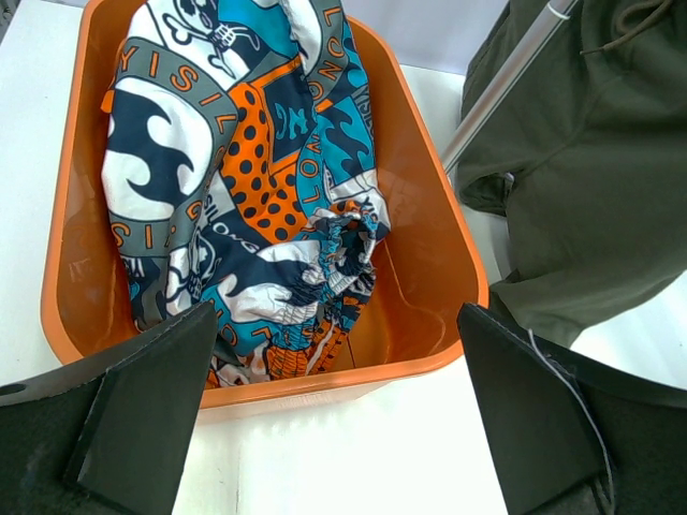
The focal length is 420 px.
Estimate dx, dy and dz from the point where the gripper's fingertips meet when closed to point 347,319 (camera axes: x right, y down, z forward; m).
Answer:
(0.004, 0.035, 0.247)

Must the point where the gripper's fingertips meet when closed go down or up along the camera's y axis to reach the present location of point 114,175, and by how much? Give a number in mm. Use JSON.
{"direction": "up", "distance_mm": 81}

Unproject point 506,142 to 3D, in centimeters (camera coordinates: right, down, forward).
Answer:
(18.2, -13.5, 47.1)

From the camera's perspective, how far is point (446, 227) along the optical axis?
0.337 m

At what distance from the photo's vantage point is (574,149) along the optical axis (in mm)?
393

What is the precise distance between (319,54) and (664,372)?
559mm

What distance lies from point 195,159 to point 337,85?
17.9 cm

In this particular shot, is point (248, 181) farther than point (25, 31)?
No

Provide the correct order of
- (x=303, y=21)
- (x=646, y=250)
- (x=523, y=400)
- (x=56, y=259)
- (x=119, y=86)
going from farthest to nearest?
(x=303, y=21) → (x=646, y=250) → (x=119, y=86) → (x=56, y=259) → (x=523, y=400)

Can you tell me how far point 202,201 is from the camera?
1.069 feet

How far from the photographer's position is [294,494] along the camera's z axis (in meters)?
0.347

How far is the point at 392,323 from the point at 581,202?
0.211m

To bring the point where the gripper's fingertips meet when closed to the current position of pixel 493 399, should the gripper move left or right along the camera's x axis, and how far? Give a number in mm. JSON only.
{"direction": "right", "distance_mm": 44}

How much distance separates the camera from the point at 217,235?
14.61 inches

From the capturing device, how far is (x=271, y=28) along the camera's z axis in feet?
1.262

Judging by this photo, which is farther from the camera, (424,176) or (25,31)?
(25,31)

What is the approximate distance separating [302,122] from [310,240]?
0.155 metres

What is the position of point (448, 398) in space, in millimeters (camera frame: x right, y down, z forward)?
(105, 140, 426)

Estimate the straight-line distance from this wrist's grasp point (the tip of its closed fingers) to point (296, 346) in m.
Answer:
0.169

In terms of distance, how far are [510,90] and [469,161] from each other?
4.04 inches

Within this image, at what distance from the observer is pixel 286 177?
1.381 feet

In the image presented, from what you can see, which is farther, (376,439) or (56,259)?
(376,439)

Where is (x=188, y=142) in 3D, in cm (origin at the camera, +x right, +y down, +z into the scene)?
(-11.6, -8.9, 30.9)

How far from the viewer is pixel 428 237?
359mm

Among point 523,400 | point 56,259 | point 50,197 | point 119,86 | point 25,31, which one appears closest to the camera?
point 523,400

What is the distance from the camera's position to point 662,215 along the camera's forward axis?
1.080 feet
